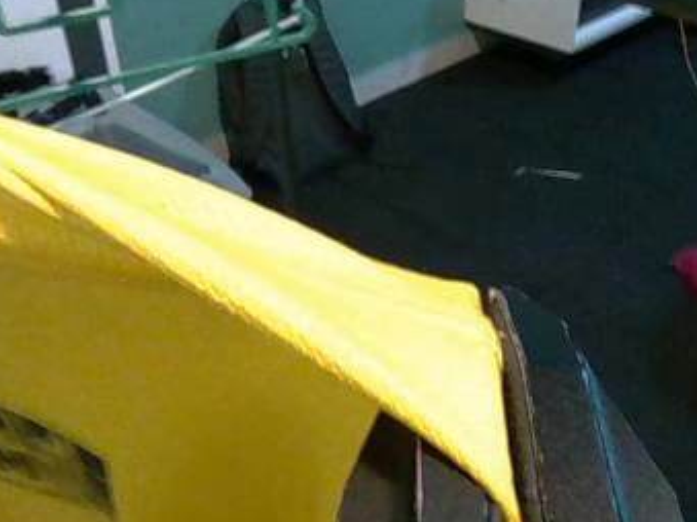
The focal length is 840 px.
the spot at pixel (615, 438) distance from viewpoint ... 8cm
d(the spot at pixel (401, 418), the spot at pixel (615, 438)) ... 2cm
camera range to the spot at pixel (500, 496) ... 7cm
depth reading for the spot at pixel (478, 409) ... 8cm
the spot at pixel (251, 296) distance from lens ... 8cm
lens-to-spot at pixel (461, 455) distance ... 7cm
